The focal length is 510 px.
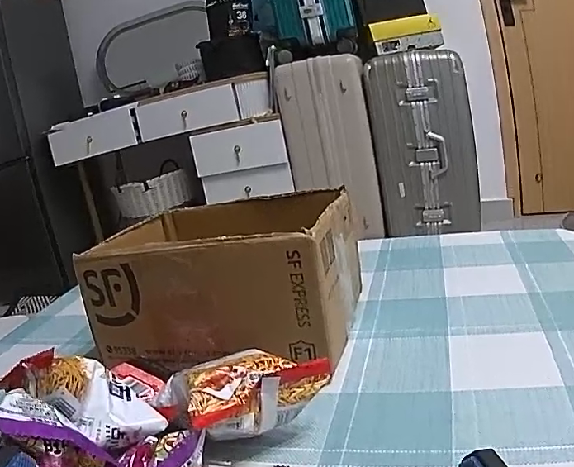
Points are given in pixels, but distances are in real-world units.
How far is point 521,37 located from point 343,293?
2.237m

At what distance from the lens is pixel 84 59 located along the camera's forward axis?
98.59 inches

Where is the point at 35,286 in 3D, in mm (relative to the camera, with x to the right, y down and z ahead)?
(-1309, 246, 2413)

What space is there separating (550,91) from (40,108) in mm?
2462

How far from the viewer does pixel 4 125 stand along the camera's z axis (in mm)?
2171

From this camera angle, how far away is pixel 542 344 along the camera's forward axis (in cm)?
37.0

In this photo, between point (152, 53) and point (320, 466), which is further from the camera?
point (152, 53)

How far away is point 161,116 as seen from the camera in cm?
206.0

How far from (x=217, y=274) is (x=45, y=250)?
2265 millimetres

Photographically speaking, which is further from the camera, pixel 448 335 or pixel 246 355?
pixel 448 335

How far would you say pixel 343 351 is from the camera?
0.418m

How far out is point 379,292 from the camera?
0.532 meters

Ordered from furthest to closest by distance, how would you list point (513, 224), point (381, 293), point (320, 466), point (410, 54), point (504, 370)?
point (513, 224) → point (410, 54) → point (381, 293) → point (504, 370) → point (320, 466)

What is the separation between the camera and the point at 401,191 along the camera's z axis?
1924mm

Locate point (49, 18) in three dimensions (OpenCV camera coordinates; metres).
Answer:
(-1.220, -1.195, 2.321)

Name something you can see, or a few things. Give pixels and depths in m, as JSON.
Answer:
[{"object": "table", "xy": [554, 402], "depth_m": 0.295}, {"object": "box", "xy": [224, 286], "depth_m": 0.375}]

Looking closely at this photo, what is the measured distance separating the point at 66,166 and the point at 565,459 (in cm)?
248.4

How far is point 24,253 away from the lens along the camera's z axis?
7.769 ft
